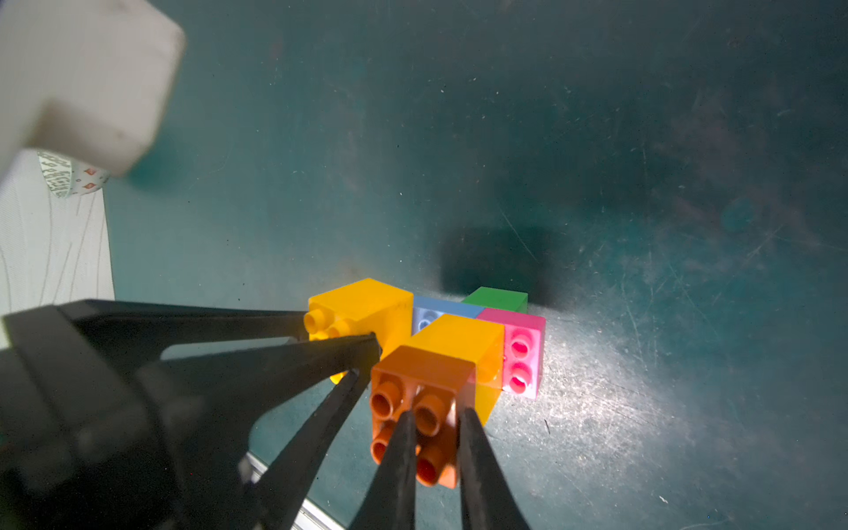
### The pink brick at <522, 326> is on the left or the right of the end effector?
My answer: right.

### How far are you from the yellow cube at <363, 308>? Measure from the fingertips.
Distance is 60 millimetres.

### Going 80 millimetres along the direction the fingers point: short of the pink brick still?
no

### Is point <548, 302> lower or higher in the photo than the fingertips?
In the photo, point <548, 302> appears higher than the fingertips.

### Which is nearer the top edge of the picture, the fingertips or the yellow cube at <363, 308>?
The yellow cube at <363, 308> is nearer the top of the picture than the fingertips.

